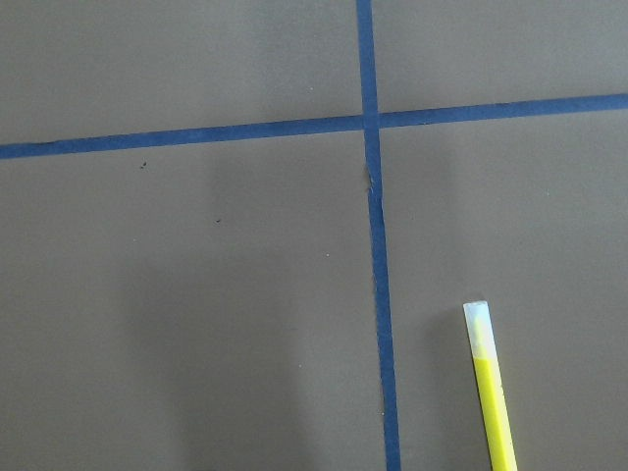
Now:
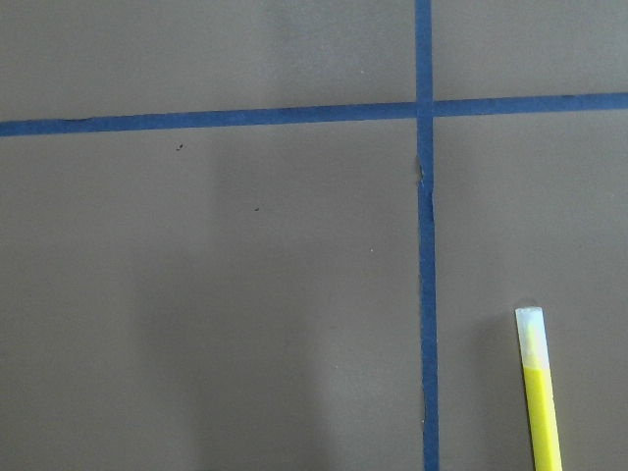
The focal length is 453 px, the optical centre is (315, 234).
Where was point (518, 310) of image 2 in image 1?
[466, 304]
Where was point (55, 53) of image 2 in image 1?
[22, 81]
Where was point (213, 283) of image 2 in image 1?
[180, 292]
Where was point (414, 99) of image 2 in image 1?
[361, 112]
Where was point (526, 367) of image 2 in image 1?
[475, 358]
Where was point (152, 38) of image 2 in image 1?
[113, 64]
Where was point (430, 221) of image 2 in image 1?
[380, 225]
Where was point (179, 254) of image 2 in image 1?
[146, 266]
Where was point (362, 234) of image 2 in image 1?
[318, 239]
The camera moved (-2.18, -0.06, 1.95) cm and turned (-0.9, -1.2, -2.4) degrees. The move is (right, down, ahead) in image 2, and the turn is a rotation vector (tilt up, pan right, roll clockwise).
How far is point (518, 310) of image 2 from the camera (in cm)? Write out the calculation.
Same point in image 1: (466, 304)
Lens distortion: small
With the camera's turn undone = (466, 304) rotated by (0.9, 1.2, 2.4) degrees = (473, 304)
Parallax in x = 473 − 518 = -45 px
Pixels from centre = 473 − 315 = 158 px
Depth = (focal length × move right − pixels from centre × move ahead) / parallax = (453 × (-2.18) − 158 × 1.95) / (-45) = (-987.54 − 308.1) / (-45) = -1295.64 / (-45) = 28.8 cm
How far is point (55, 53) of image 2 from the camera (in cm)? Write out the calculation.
Same point in image 1: (22, 81)
Lens distortion: small
With the camera's turn undone = (22, 81) rotated by (0.9, 1.2, 2.4) degrees = (40, 63)
Parallax in x = 40 − 55 = -15 px
Pixels from centre = 40 − 315 = -275 px
Depth = (focal length × move right − pixels from centre × move ahead) / parallax = (453 × (-2.18) − (-275) × 1.95) / (-15) = (-987.54 − (-536.25)) / (-15) = -451.29 / (-15) = 30.1 cm
